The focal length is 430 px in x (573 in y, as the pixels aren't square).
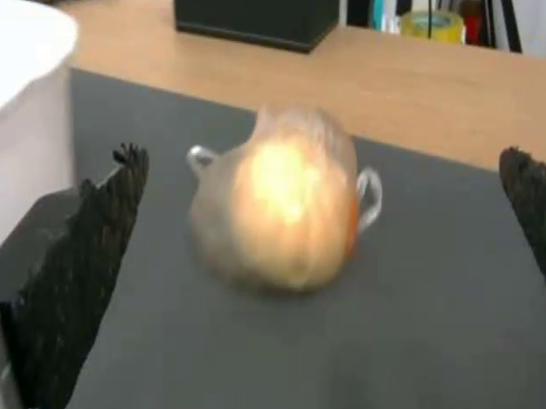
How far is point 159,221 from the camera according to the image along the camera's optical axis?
0.293m

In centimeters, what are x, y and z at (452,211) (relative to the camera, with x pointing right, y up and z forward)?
(12.4, -0.4, 28.9)

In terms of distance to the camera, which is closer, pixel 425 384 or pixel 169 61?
pixel 425 384

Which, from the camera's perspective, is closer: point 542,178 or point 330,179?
point 542,178

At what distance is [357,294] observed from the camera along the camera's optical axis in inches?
9.53

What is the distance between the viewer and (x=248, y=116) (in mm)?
393

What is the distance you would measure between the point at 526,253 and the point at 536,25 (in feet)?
9.021

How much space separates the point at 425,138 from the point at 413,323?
0.567 ft

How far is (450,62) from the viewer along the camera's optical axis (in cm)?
48.8

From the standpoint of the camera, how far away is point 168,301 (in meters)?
0.245

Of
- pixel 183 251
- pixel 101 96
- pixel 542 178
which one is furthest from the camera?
pixel 101 96

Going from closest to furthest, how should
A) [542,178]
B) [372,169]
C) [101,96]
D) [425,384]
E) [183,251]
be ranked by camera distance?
[542,178], [425,384], [183,251], [372,169], [101,96]

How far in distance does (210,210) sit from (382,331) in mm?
105

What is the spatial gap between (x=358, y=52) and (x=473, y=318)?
337 millimetres

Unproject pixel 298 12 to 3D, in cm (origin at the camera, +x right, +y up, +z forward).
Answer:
(3.1, 17.1, 49.6)

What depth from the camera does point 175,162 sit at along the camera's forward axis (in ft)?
1.122

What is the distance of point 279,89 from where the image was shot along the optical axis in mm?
437

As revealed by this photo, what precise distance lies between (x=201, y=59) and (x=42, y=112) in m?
0.299

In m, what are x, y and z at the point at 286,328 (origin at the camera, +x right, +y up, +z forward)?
(0.007, -0.049, 0.229)

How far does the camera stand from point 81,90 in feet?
1.454

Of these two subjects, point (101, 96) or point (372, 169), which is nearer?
point (372, 169)

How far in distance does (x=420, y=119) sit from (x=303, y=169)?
213 millimetres

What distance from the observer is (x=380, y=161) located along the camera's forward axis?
33.6 centimetres
